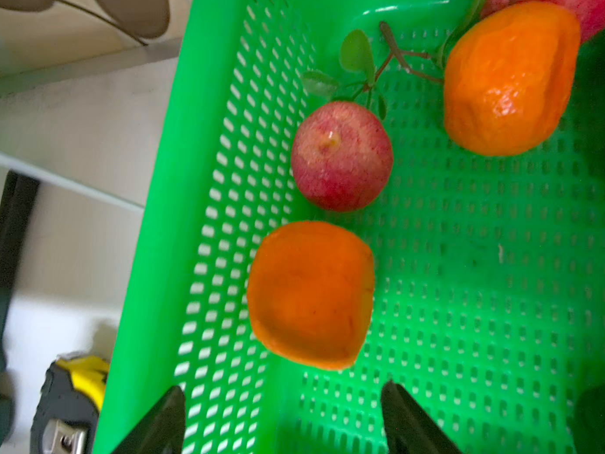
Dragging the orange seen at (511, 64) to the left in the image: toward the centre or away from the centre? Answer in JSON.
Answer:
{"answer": "toward the centre"}
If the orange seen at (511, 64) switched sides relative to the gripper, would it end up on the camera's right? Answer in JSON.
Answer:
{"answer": "no"}
